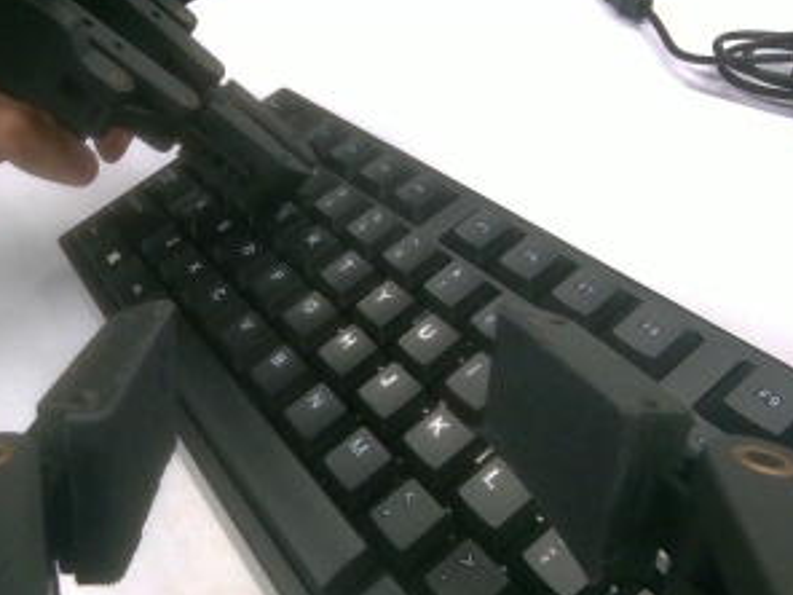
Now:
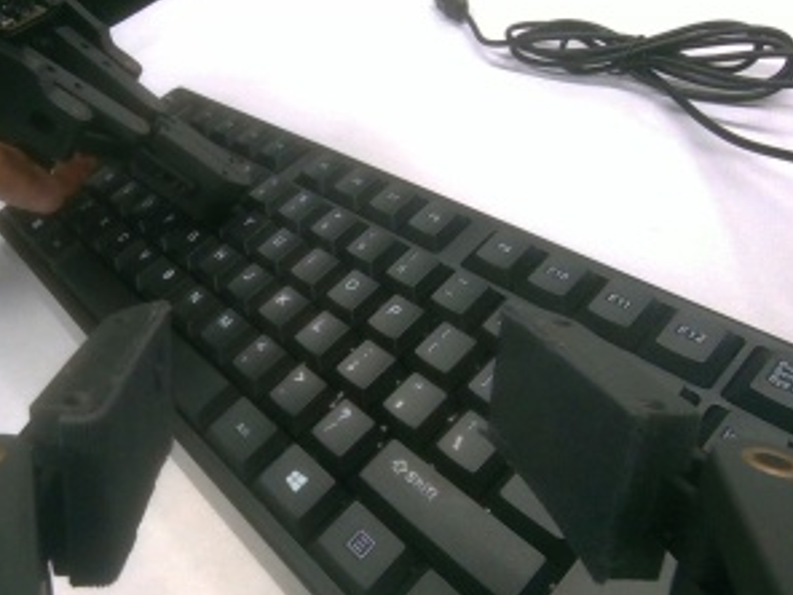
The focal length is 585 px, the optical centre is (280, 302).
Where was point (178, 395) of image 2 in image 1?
[286, 542]
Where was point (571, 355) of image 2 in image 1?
on the gripper
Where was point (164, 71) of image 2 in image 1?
[260, 54]
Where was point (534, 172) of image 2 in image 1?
[762, 253]
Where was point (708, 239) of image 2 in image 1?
out of view
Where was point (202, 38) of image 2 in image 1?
[305, 16]
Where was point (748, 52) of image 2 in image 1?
out of view
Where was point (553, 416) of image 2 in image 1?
on the gripper
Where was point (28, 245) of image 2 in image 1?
[97, 275]
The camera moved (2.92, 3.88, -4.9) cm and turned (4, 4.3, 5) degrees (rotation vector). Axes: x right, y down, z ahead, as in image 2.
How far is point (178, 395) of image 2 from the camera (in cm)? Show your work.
Same point in image 1: (286, 542)
Lens distortion: small
With the camera's turn undone = (286, 542) rotated by (-4, -4.3, -5) degrees = (265, 592)
Shift in y = 592 - 395 = 197 px
Pixels from centre = 592 - 302 = 290 px
Depth = (focal length · move down - pixels from centre · move ahead) / shift = (585 · 3.88 - 290 · (-4.9)) / 197 = (2269.8 - (-1421)) / 197 = 3690.8 / 197 = 18.7 cm
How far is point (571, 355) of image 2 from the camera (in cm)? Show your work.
Same point in image 1: it moves with the camera, so can't triangulate
Depth ≈ 7.6 cm
